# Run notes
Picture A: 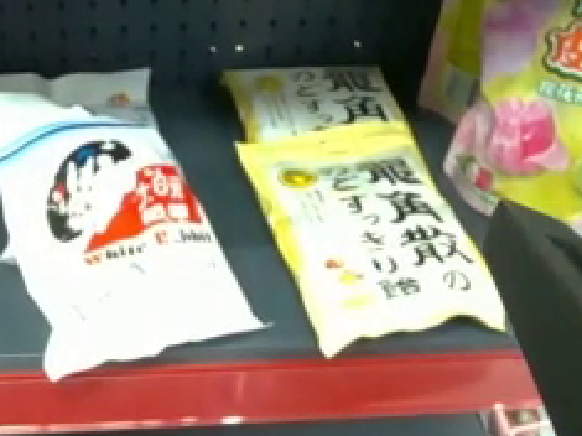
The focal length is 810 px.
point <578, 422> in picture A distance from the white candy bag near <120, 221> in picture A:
38.1 cm.
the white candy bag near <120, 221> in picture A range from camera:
47.1 cm.
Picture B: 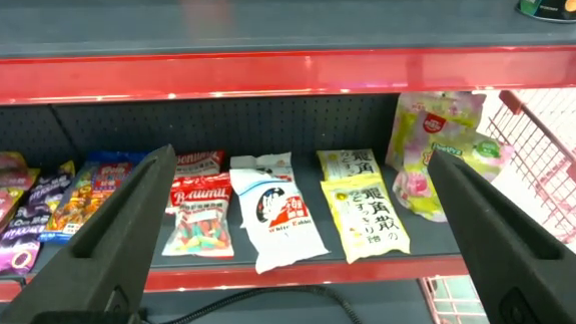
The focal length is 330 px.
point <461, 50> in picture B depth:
30.3 cm.
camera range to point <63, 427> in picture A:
44.1 cm.
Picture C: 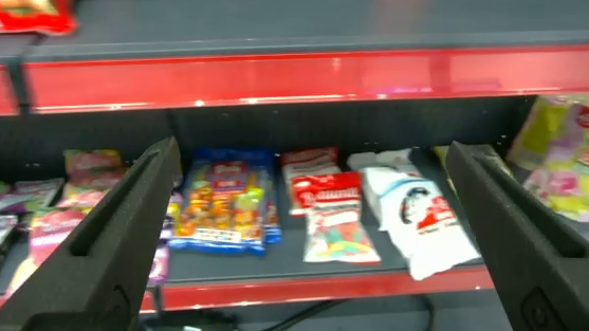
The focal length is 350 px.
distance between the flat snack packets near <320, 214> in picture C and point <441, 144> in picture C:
33.1 cm.
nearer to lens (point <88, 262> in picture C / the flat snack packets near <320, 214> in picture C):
Point <88, 262> in picture C.
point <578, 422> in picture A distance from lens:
11.6 cm.
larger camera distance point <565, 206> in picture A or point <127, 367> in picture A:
Point <565, 206> in picture A.
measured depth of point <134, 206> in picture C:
9.3 cm.
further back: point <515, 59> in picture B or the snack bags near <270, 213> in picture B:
The snack bags near <270, 213> in picture B.
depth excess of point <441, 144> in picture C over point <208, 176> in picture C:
10.6 cm.
